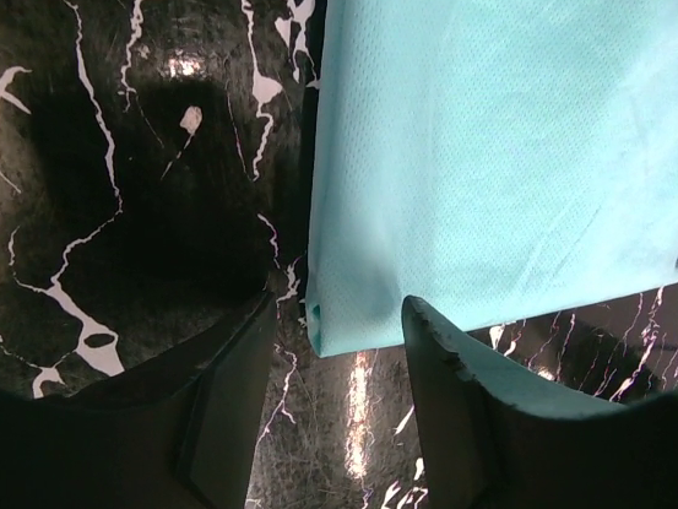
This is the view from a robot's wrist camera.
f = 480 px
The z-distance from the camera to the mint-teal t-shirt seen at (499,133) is 15cm.
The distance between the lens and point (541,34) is 14cm.
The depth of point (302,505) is 20cm.
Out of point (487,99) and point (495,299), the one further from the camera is point (495,299).
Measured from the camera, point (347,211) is 14cm away.
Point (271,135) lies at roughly 13cm from the camera.
